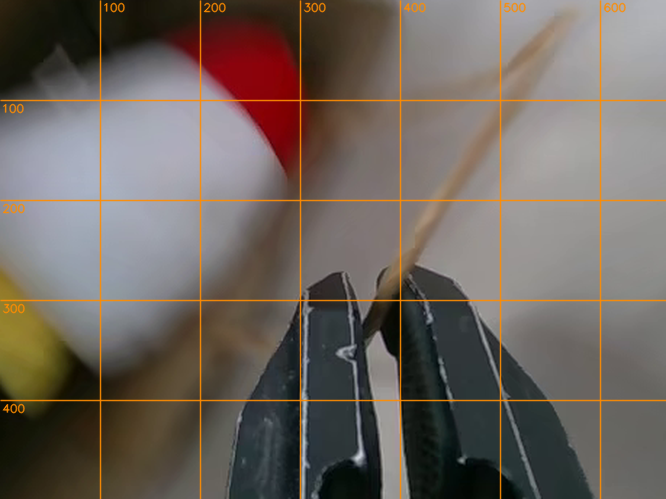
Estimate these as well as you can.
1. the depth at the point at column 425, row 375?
Approximately 7.0 cm.
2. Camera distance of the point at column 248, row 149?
Around 13.2 cm.
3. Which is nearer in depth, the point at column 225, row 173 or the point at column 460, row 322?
Should be the point at column 460, row 322.
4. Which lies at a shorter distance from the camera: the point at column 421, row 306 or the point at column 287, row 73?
It's the point at column 421, row 306.
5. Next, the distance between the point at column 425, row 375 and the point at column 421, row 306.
Looks like 1.2 cm.
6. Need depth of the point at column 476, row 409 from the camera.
6.4 cm or so.
